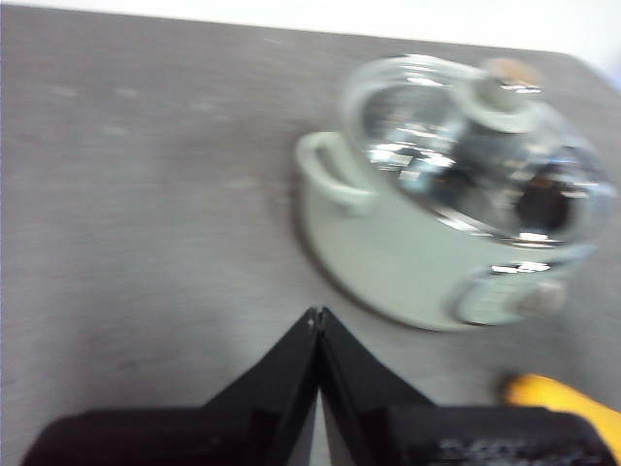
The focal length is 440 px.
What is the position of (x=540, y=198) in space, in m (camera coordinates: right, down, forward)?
(0.210, -0.033, 0.417)

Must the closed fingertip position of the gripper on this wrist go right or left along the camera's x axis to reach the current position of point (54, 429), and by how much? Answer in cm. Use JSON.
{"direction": "left", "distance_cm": 3.3}

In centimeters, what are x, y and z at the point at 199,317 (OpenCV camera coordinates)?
(-9.3, 6.6, 34.5)

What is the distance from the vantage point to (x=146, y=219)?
0.40 meters

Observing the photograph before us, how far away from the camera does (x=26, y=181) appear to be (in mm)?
391

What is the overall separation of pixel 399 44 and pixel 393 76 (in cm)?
43.4

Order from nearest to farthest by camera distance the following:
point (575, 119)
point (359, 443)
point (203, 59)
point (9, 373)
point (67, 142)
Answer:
point (359, 443) → point (9, 373) → point (67, 142) → point (203, 59) → point (575, 119)

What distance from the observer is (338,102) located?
23.82 inches

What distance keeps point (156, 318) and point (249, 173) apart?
0.19 m

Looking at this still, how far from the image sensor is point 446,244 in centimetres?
29.6

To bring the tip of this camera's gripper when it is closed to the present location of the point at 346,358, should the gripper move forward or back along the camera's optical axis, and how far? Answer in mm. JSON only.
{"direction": "back", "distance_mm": 36}

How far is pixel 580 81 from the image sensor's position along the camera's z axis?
882 mm

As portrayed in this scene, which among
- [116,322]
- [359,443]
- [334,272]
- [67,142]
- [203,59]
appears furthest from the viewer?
[203,59]

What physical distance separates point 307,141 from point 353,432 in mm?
273

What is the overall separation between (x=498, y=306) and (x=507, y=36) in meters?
0.77

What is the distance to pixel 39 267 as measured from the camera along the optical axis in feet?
1.11

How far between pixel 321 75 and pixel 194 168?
0.928 feet

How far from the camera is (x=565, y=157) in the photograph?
402 millimetres

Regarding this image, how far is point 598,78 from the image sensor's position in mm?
921

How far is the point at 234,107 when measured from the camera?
1.773 ft

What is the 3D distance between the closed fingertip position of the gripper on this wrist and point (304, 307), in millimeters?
246

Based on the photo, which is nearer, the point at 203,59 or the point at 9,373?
the point at 9,373

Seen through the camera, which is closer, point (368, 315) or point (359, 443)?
point (359, 443)

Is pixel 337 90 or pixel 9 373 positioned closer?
pixel 9 373

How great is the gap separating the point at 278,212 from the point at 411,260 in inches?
6.64

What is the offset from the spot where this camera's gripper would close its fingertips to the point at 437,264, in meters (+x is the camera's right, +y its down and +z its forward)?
(0.084, -0.005, 0.179)

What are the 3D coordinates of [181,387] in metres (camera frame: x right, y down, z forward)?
(-0.095, 0.107, 0.308)
